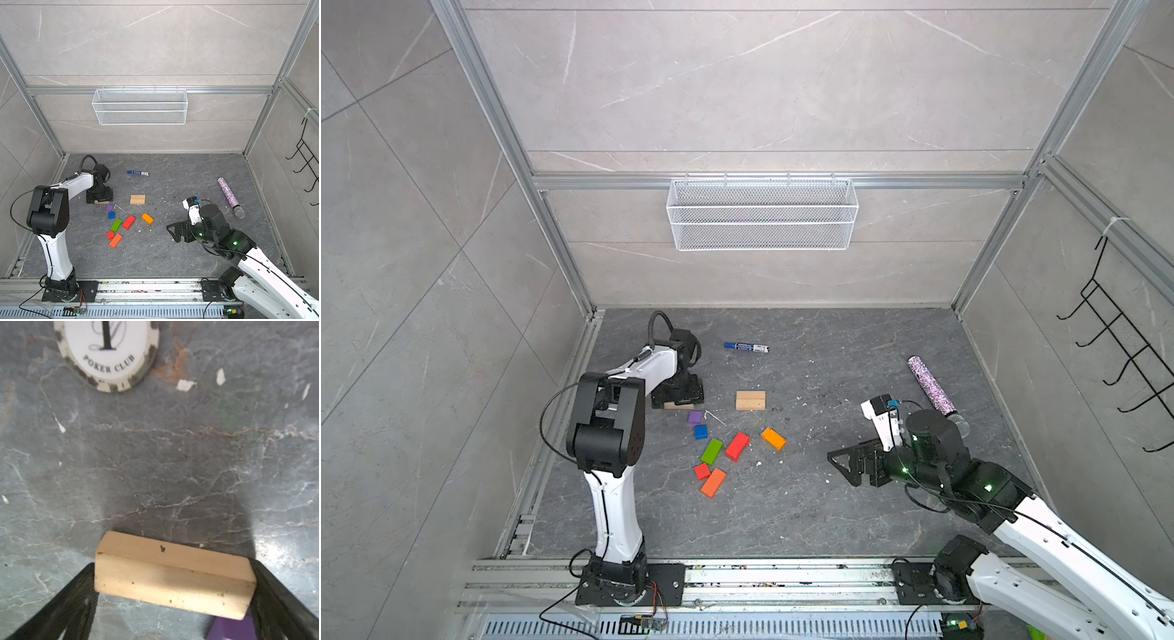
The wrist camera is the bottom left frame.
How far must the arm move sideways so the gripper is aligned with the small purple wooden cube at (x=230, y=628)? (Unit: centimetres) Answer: Approximately 3.2 centimetres to the right.
